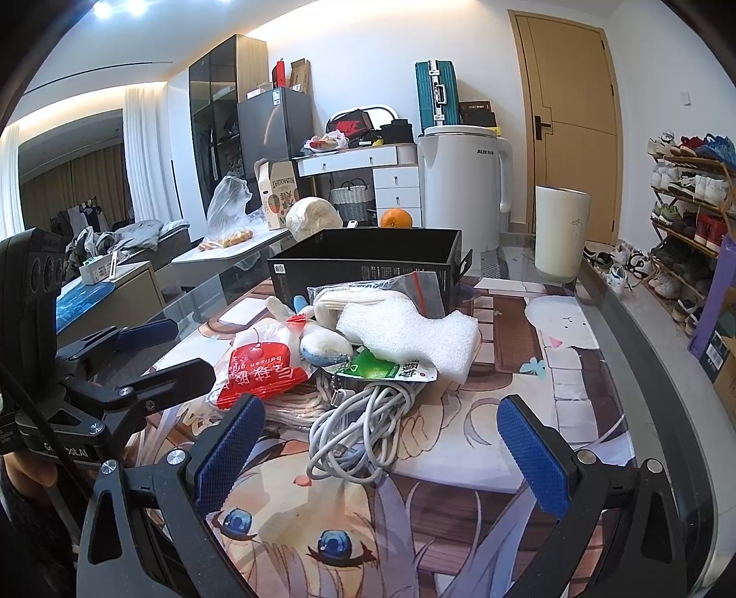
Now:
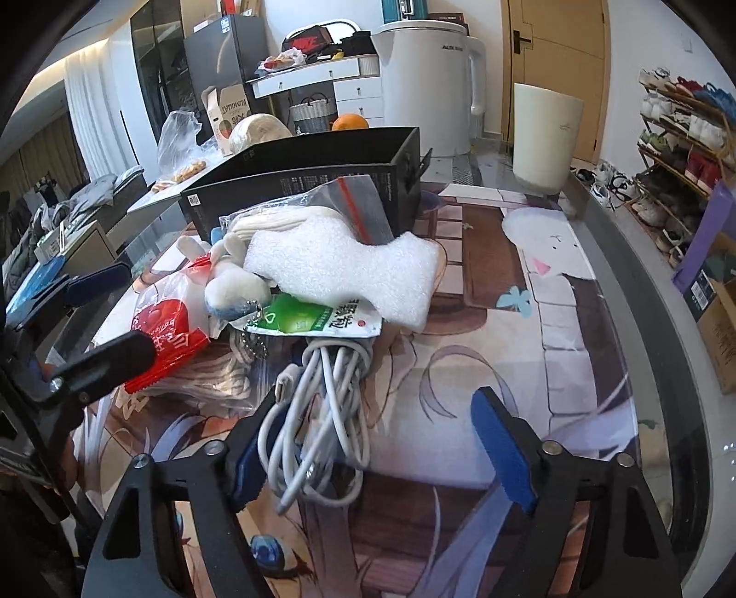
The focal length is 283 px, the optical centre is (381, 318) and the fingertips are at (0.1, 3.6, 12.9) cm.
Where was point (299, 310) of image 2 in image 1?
[374, 365]
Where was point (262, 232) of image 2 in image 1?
[353, 305]
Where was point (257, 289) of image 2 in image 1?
[346, 345]
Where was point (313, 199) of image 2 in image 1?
[392, 286]
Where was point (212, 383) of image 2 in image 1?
[299, 412]
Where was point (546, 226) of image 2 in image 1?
[560, 310]
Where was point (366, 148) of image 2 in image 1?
[420, 245]
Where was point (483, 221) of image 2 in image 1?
[509, 308]
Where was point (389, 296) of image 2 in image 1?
[442, 353]
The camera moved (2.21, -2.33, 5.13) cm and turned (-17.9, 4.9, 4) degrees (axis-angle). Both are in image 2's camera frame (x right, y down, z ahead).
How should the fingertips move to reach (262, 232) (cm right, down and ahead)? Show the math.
In image 1: (353, 305)
Lens distortion: too large to triangulate
Estimated depth ~ 13.3 cm
Right of the camera ~ -6.2 cm
Down from the camera ~ -4.5 cm
Offset = (right, down, depth) - fingertips = (-6.2, -4.5, 13.3) - (0.1, 3.6, 12.9) = (-6.3, -8.1, 0.4) cm
Is that point where the fingertips would close? no
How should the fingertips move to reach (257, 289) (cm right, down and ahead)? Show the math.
In image 1: (346, 345)
Lens distortion: too large to triangulate
Estimated depth ~ 13.4 cm
Right of the camera ~ -6.3 cm
Down from the camera ~ -1.5 cm
Offset = (right, down, depth) - fingertips = (-6.3, -1.5, 13.4) - (0.1, 3.6, 12.9) = (-6.4, -5.1, 0.5) cm
Is that point where the fingertips would close? no
